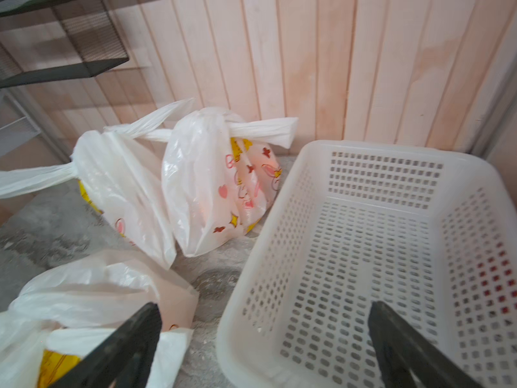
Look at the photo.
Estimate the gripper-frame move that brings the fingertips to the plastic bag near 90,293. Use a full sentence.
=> Go 0.204 m to the left, 0.121 m down and 0.110 m forward.
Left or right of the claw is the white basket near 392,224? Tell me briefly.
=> For the white basket near 392,224, it's right.
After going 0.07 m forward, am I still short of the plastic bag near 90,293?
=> yes
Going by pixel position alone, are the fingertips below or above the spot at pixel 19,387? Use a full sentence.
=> The fingertips appear above the spot at pixel 19,387 in the image.
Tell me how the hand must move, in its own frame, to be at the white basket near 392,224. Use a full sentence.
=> Go 0.214 m to the right, 0.125 m down and 0.249 m forward.
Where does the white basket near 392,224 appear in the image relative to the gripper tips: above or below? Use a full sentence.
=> The white basket near 392,224 appears above the gripper tips in the image.
